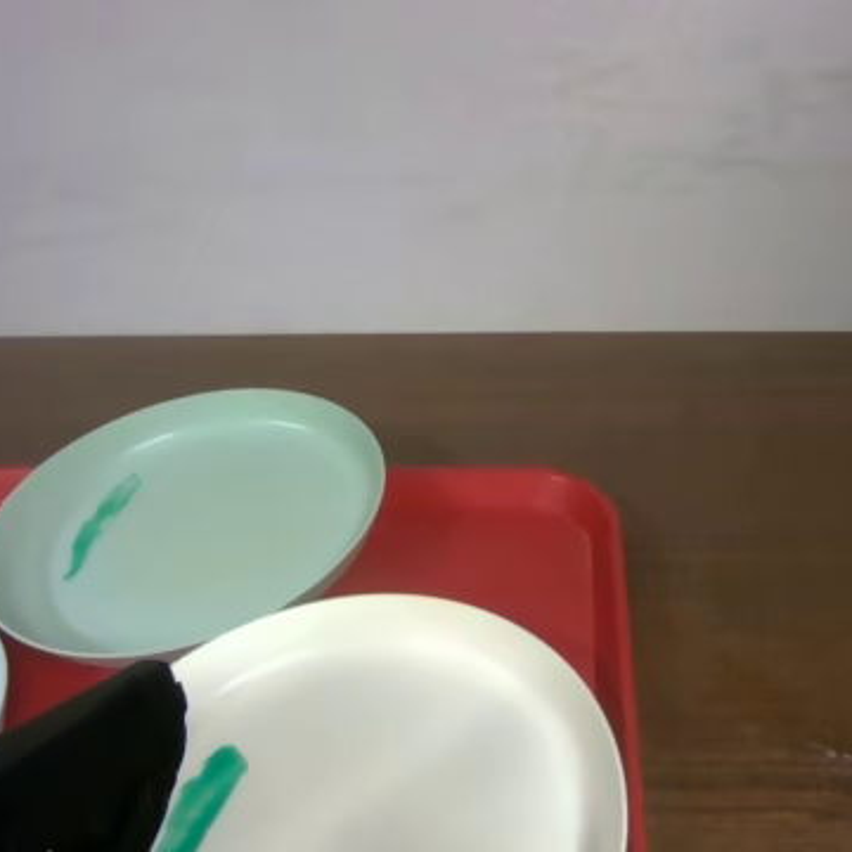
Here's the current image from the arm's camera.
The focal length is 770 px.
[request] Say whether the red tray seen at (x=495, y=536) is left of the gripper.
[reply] yes
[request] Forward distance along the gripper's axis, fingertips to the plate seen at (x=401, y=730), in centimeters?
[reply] around 14.0 centimeters
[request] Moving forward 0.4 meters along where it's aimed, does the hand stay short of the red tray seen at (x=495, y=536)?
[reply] no
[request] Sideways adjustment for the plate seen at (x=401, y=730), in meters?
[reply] 0.054 meters left
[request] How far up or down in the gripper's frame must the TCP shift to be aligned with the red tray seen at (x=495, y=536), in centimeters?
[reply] 14.3 centimeters down
